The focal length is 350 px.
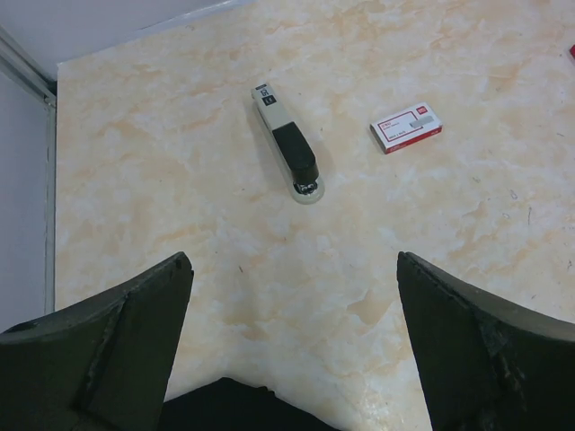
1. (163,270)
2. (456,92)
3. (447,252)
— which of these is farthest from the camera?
(456,92)

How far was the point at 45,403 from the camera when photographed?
0.066 metres

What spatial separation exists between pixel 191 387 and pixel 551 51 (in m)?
0.543

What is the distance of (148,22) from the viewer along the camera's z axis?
1.669 ft

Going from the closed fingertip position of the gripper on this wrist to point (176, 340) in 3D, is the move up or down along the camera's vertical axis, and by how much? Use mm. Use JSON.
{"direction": "down", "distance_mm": 27}

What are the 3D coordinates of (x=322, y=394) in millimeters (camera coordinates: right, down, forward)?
(27, 161, 314)

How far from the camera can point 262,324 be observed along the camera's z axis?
0.343 metres

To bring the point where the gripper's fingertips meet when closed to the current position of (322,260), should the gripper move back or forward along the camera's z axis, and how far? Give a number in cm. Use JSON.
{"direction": "forward", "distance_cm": 20.9}

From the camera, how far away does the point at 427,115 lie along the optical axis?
388 millimetres

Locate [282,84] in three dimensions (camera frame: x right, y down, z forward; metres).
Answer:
(-0.012, -0.167, 0.446)

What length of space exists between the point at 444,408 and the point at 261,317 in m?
0.259

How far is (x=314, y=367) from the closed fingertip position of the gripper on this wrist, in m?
0.213

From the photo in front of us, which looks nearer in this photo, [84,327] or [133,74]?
[84,327]

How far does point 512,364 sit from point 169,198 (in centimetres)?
39.1

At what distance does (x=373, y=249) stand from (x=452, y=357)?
10.35 inches

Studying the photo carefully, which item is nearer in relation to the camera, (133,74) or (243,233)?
(243,233)

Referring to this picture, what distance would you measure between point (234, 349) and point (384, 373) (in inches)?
5.57

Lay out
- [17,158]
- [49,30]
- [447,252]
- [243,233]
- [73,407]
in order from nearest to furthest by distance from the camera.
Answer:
[73,407] < [447,252] < [243,233] < [17,158] < [49,30]

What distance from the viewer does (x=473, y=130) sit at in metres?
0.387

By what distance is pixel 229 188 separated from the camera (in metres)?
0.403

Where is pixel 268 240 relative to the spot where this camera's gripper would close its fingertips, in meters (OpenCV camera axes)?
(-0.026, 0.006, 0.225)

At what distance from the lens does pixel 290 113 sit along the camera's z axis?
0.429m

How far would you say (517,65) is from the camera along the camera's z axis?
16.15 inches

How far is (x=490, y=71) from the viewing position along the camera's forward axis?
1.350ft

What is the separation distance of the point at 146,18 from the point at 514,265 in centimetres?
56.5

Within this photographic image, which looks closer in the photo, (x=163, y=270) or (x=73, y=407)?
(x=73, y=407)

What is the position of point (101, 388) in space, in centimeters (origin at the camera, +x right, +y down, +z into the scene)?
(-4.5, 4.0, 8.1)
